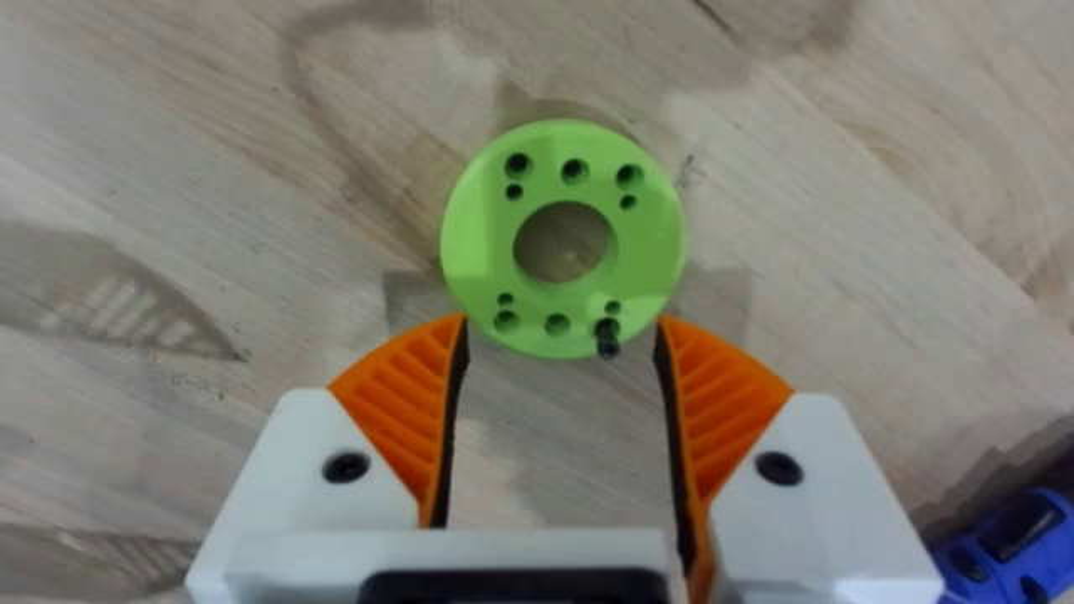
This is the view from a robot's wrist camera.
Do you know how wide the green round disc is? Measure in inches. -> 3.3
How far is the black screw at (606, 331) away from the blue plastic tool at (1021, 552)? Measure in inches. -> 8.4
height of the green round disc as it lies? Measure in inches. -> 0.8
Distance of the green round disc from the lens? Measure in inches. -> 8.1
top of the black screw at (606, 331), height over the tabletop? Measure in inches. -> 1.1
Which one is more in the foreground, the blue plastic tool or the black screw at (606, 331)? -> black screw
